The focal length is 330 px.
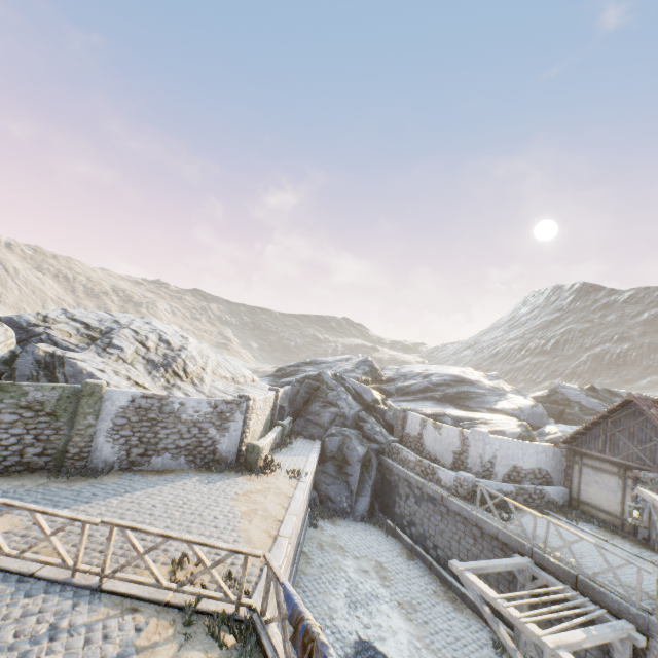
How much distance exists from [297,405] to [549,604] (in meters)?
17.4

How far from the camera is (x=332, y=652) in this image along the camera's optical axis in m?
4.66

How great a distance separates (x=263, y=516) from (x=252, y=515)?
37cm

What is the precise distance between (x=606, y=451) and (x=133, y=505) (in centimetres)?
1925

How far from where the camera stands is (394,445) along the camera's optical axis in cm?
2053

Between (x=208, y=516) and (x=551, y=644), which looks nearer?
(x=551, y=644)

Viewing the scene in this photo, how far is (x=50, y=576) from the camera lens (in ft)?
22.1

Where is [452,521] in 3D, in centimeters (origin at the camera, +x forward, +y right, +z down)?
(1502, 565, 880)

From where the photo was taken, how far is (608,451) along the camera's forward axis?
587 inches

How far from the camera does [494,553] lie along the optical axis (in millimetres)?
12898

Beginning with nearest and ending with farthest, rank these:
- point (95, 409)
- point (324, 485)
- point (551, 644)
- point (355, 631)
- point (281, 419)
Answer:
1. point (551, 644)
2. point (355, 631)
3. point (95, 409)
4. point (324, 485)
5. point (281, 419)

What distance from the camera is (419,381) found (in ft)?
105

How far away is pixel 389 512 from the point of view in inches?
744

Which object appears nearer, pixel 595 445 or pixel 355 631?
pixel 355 631

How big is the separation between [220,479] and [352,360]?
72.0 ft

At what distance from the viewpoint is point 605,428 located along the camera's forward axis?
15.2 metres

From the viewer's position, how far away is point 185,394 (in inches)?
731

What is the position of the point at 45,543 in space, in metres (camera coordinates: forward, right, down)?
(7.79, -6.70, 5.07)

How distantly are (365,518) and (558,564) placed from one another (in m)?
10.2

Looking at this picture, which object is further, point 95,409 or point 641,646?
point 95,409

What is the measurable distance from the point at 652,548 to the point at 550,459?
455cm

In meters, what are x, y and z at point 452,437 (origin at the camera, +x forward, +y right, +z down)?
(17.52, 6.60, 5.77)

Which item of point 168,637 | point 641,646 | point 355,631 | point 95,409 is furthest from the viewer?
point 95,409
